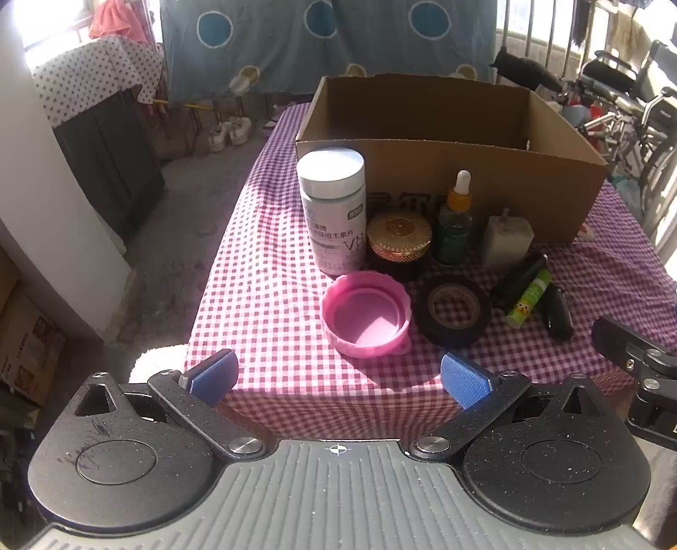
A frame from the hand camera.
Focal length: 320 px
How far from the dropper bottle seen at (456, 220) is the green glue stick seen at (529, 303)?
approx. 9.4 cm
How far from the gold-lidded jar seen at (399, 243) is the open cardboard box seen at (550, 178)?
approx. 15.7 cm
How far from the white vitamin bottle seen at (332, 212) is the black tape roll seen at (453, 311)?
approx. 12.3 cm
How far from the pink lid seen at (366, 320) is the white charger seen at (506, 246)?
approx. 13.9 cm
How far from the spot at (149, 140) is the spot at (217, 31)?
approx. 67.9 cm
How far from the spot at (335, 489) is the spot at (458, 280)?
approx. 23.4 cm
